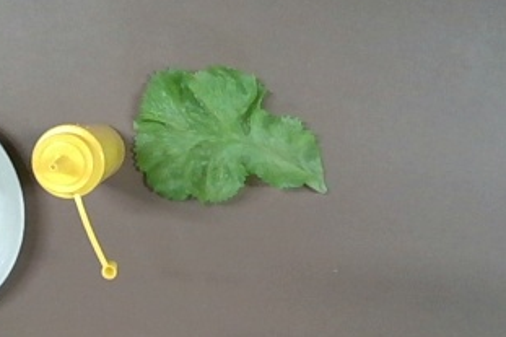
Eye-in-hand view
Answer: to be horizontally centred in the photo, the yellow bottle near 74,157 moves right.
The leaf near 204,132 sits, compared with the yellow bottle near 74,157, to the right in the photo.
